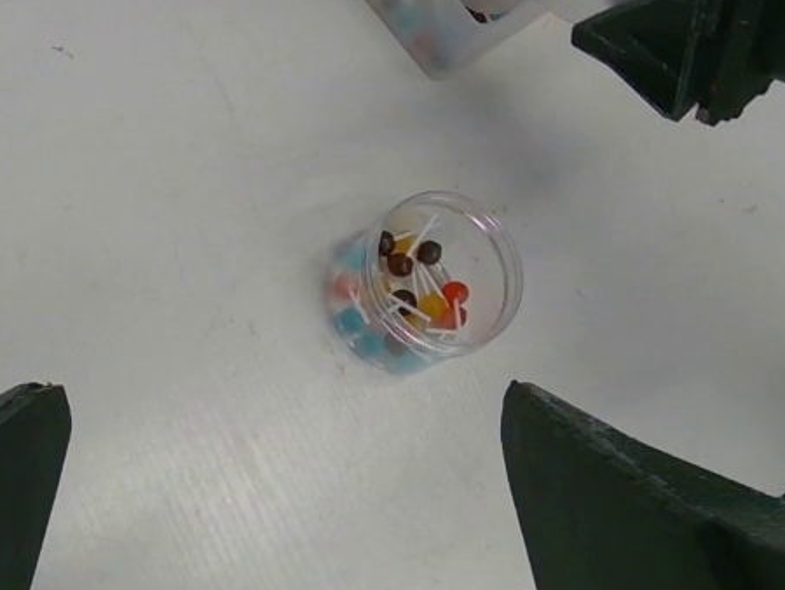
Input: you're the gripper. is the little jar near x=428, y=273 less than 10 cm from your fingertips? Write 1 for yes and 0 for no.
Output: 0
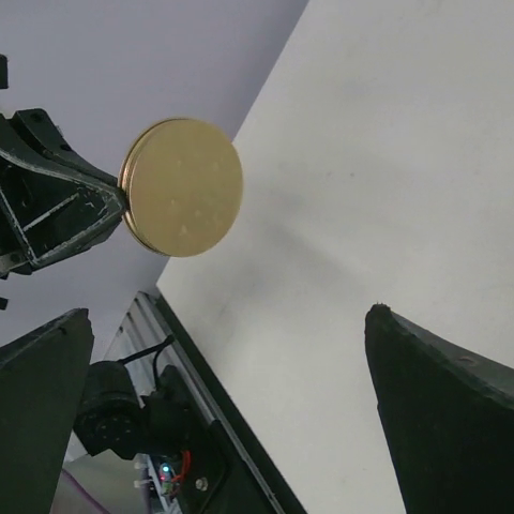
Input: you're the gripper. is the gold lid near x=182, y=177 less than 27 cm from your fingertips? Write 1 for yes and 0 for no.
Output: 1
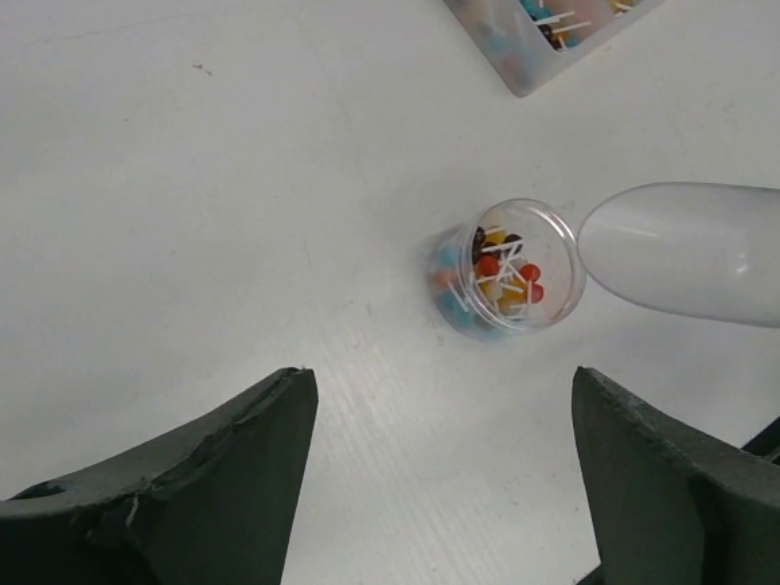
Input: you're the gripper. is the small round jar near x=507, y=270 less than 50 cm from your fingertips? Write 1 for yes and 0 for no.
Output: 1
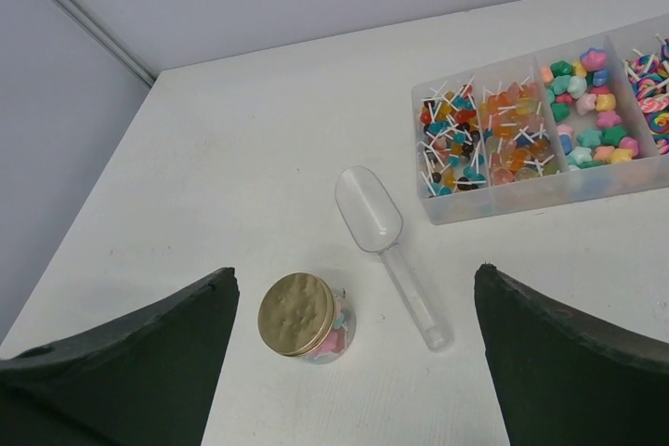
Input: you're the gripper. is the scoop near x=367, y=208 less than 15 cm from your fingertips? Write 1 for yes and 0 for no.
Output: 0
